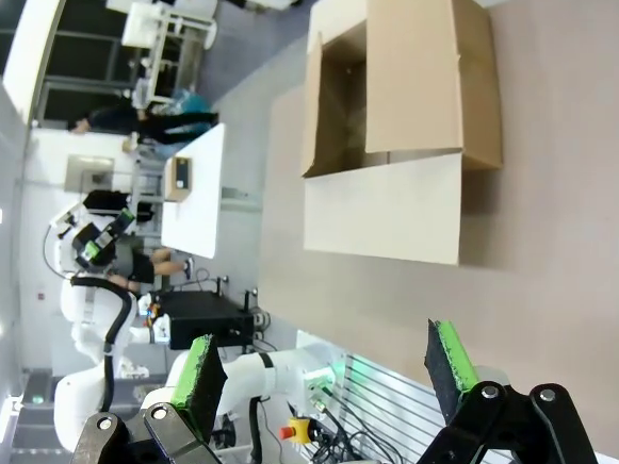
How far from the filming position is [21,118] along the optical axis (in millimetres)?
4391

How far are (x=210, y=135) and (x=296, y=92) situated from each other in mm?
890

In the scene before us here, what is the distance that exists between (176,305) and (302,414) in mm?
2029

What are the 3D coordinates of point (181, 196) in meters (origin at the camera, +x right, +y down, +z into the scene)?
(-0.673, -0.192, 1.976)

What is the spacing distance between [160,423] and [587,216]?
0.467 metres

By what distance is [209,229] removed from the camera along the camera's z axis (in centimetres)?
165.1

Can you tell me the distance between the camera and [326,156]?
724 millimetres

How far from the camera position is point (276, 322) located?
8.715ft

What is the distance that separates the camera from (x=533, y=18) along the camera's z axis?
424mm

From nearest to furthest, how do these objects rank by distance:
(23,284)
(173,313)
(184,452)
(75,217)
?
(184,452)
(75,217)
(173,313)
(23,284)

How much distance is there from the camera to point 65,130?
5311 millimetres

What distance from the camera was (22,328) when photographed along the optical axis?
4507 mm

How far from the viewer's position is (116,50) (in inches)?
208.16

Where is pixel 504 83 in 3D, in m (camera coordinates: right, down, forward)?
(0.273, -0.212, 0.473)

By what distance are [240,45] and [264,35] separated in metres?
0.635

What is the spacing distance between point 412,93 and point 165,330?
7.784 feet

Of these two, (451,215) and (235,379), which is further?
(235,379)

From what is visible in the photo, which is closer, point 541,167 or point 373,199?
point 541,167

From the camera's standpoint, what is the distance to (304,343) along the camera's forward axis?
1046 millimetres

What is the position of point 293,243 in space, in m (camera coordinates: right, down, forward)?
(-0.038, 0.027, 0.935)

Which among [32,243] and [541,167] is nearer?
[541,167]

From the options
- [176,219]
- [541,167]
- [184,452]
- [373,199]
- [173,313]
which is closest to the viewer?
[184,452]

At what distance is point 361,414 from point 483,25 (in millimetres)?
853
